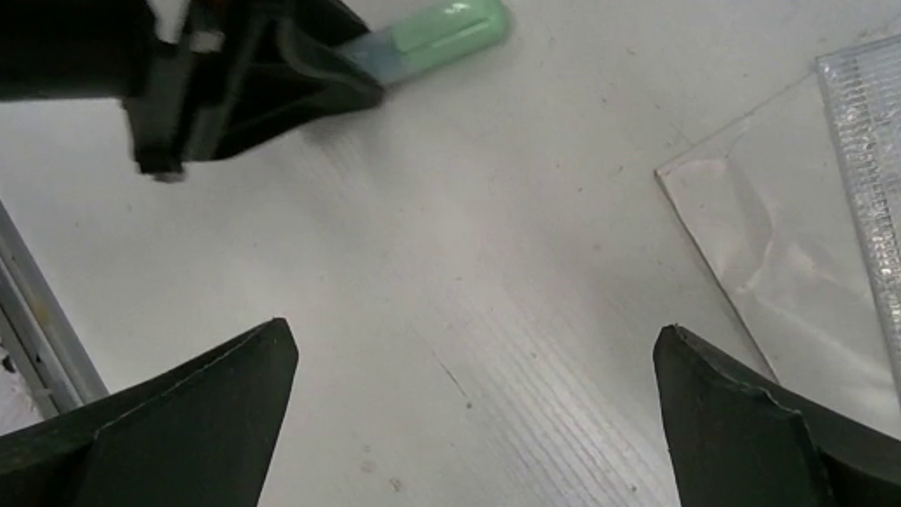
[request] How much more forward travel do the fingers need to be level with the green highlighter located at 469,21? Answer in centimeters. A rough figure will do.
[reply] It's 17 centimeters.
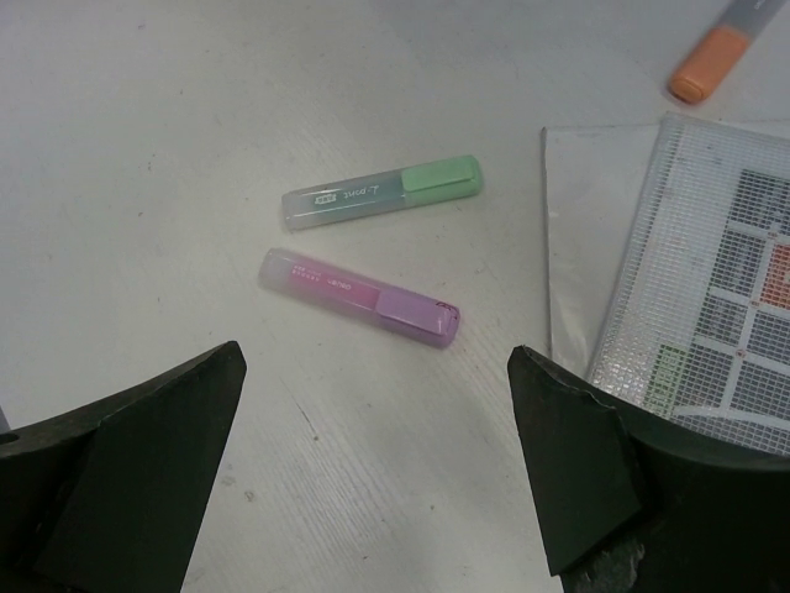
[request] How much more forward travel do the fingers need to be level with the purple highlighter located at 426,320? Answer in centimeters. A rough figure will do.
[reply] It's 8 centimeters.
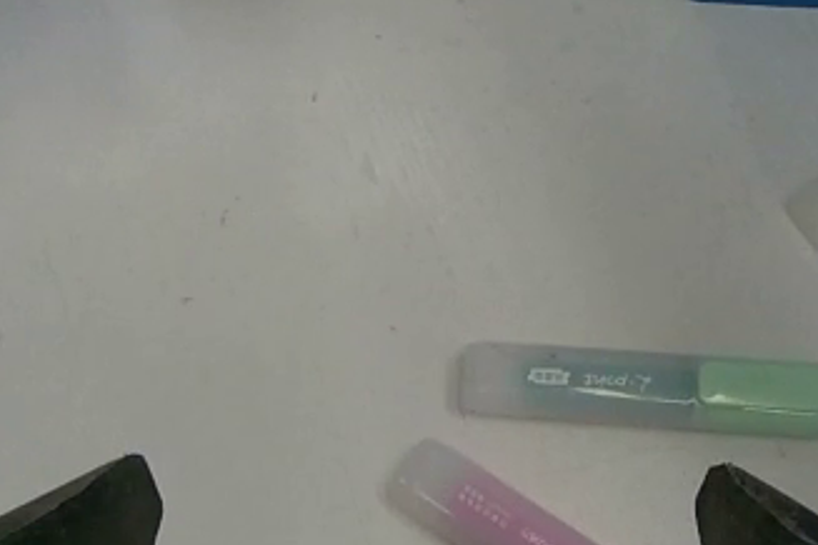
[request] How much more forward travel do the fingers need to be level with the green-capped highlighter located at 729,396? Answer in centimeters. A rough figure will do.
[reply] It's 11 centimeters.
